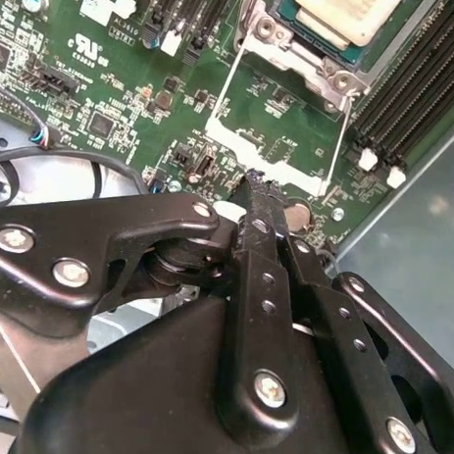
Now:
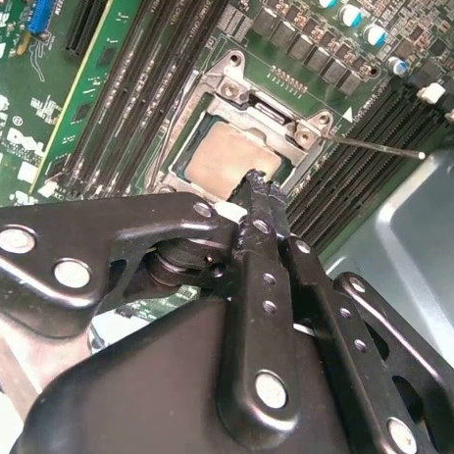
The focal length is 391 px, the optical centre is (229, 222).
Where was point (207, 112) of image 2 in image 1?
out of view
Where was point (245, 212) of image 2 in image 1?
moved
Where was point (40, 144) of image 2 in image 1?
out of view
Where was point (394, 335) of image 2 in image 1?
on the gripper
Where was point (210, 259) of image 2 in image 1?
moved
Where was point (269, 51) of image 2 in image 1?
out of view
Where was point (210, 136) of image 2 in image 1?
out of view
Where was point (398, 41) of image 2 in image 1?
out of view
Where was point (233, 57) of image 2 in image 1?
out of view
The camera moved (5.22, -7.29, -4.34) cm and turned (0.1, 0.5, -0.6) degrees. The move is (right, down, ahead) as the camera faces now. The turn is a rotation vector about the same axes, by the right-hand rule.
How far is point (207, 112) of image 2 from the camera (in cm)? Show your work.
Match in image 1: out of view, so can't triangulate
Estimated depth ≈ 19.9 cm
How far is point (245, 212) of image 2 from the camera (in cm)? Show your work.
Match in image 1: it moved, so can't triangulate
Estimated depth ≈ 13.5 cm
